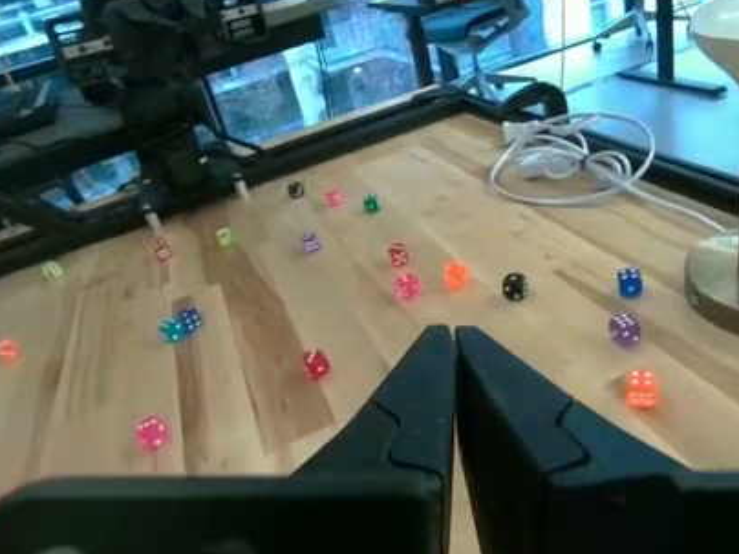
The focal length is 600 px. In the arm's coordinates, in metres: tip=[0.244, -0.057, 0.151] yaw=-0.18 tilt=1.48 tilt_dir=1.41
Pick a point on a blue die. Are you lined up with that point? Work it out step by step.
Blue die: pixel (630, 275)
Going straight down, the gripper lands: below the picture
Gap right in the picture ≈ 0.101 m
Gap up in the picture ≈ 0.247 m
Picture right, in the arm's axes = (cos(yaw), sin(yaw)) = (cos(-0.18), sin(-0.18)) = (0.984, -0.179)
Picture up, in the arm's axes = (-sin(yaw), cos(yaw)) = (0.179, 0.984)
Move = gap right × picture right + gap up × picture up = 0.101 × (0.984, -0.179) + 0.247 × (0.179, 0.984) = (0.144, 0.225) m
New position = tip + move = (0.244, -0.057) + (0.144, 0.225) = (0.388, 0.168) m
Length of the move = √(0.144² + 0.225²) = 0.267 m
Lined up (within 0.02 m)? 0.267 ≥ 0.02, so no
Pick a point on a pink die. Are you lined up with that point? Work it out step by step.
Pink die: pixel (405, 280)
Going straight down, the gripper lands: below the picture
Gap right in the picture ≈ -0.048 m
Gap up in the picture ≈ 0.299 m
Picture right, in the arm's axes = (cos(yaw), sin(yaw)) = (cos(-0.18), sin(-0.18)) = (0.984, -0.179)
Picture up, in the arm's axes = (-sin(yaw), cos(yaw)) = (0.179, 0.984)
Move = gap right × picture right + gap up × picture up = -0.048 × (0.984, -0.179) + 0.299 × (0.179, 0.984) = (0.006, 0.303) m
New position = tip + move = (0.244, -0.057) + (0.006, 0.303) = (0.250, 0.246) m
Length of the move = √(0.006² + 0.303²) = 0.303 m
Lined up (within 0.02 m)? 0.303 ≥ 0.02, so no
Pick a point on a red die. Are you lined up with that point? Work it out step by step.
Red die: pixel (315, 361)
Going straight down, the gripper lands: below the picture
Gap right in the picture ≈ -0.109 m
Gap up in the picture ≈ 0.224 m
Picture right, in the arm's axes = (cos(yaw), sin(yaw)) = (cos(-0.18), sin(-0.18)) = (0.984, -0.179)
Picture up, in the arm's axes = (-sin(yaw), cos(yaw)) = (0.179, 0.984)
Move = gap right × picture right + gap up × picture up = -0.109 × (0.984, -0.179) + 0.224 × (0.179, 0.984) = (-0.067, 0.240) m
New position = tip + move = (0.244, -0.057) + (-0.067, 0.240) = (0.177, 0.183) m
Length of the move = √((-0.067)² + 0.240²) = 0.249 m
Lined up (within 0.02 m)? 0.249 ≥ 0.02, so no
